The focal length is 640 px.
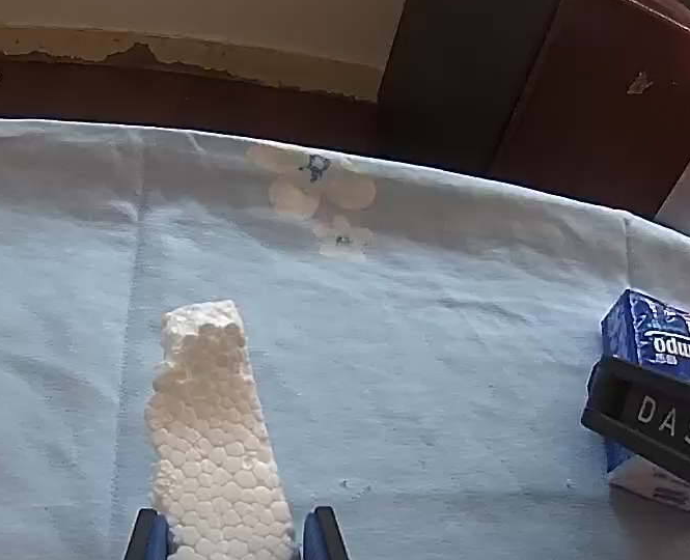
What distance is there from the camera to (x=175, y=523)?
4.35 inches

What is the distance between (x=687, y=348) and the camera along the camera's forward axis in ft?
0.696

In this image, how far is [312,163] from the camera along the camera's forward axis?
24.1cm

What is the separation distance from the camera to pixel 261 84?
127.2 cm

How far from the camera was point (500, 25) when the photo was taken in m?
0.587

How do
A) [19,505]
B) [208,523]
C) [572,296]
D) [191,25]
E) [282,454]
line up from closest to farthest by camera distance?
[208,523] → [19,505] → [282,454] → [572,296] → [191,25]

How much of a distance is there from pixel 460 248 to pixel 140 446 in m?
0.144

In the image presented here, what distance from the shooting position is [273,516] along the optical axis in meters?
0.115

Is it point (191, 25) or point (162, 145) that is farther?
point (191, 25)

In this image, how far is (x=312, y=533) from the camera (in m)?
0.105

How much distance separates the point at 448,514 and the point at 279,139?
1.041 meters

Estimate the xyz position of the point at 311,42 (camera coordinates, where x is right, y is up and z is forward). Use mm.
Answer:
(-53, 484, 1239)

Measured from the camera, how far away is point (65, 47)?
46.41 inches

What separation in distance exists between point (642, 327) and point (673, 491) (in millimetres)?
60

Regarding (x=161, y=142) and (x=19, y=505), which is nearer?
(x=19, y=505)

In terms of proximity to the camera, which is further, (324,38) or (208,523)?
(324,38)

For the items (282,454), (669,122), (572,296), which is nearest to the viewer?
(282,454)

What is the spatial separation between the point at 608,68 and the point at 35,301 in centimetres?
47.5

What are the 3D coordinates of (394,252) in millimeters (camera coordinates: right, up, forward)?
(19, 10, 240)

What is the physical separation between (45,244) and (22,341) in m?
0.042

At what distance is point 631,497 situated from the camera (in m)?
0.195

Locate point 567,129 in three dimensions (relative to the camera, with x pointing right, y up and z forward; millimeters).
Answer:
(196, 134, 527)

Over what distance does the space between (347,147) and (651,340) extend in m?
1.012
